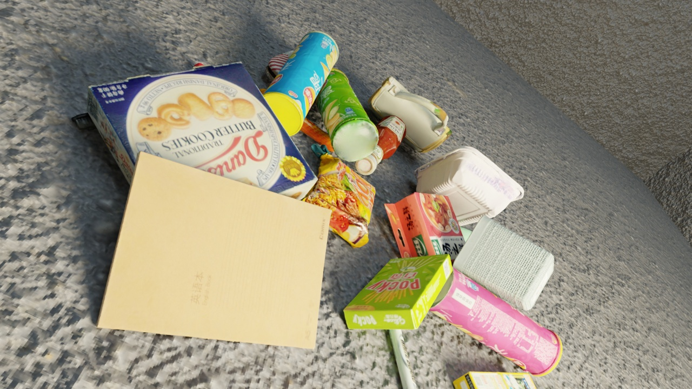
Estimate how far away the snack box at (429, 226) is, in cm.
76.1
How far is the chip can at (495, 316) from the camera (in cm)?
70.0
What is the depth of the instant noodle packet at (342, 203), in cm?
70.0
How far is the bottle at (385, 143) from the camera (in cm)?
87.1
